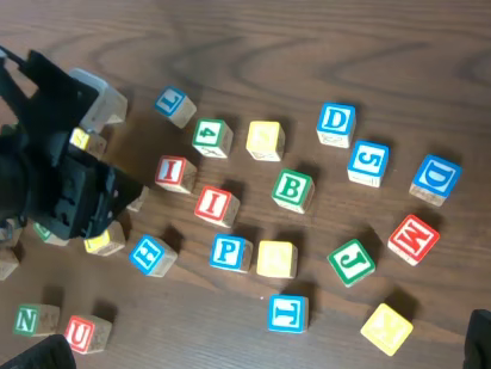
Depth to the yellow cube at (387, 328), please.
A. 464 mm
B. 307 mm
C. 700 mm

B

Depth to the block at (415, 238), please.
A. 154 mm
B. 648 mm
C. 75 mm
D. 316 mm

D

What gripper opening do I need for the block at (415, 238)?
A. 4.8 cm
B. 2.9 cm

B

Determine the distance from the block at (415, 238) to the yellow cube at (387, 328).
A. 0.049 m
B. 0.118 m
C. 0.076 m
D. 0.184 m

C

